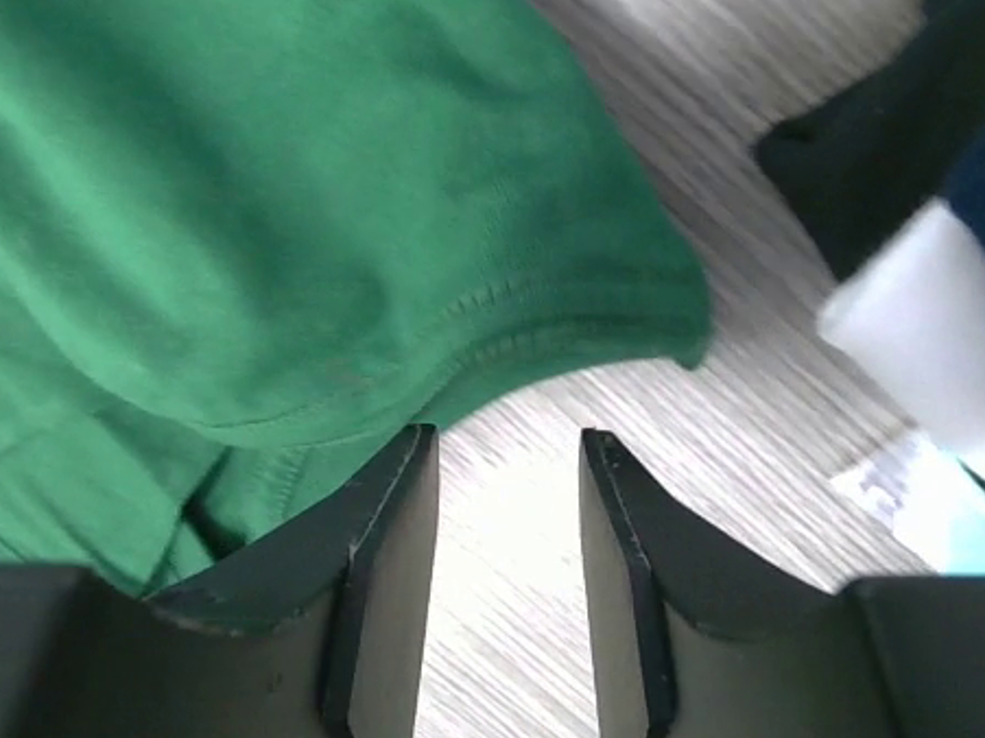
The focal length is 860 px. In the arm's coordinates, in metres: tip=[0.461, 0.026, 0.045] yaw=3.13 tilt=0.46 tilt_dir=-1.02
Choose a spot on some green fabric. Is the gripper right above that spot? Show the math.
Green fabric: at (215, 177)
Going straight down, the gripper lands at: (542, 367)
Gap right in the image ≈ -0.051 m
Gap up in the image ≈ 0.042 m
Image right, in the arm's axes = (cos(yaw), sin(yaw)) = (cos(3.13), sin(3.13)) = (-1.000, 0.012)
Image up, in the arm's axes = (-sin(yaw), cos(yaw)) = (-0.012, -1.000)
Move = gap right * image right + gap up * image up = -0.051 * (-1.000, 0.012) + 0.042 * (-0.012, -1.000) = (0.050, -0.043) m
Goal = tip + move = (0.461, 0.026) + (0.050, -0.043) = (0.511, -0.017) m
Length of the move = sqrt(0.050^2 + (-0.043)^2) = 0.066 m
Lined up (within 0.02 m)? 0.066 >= 0.02, so no
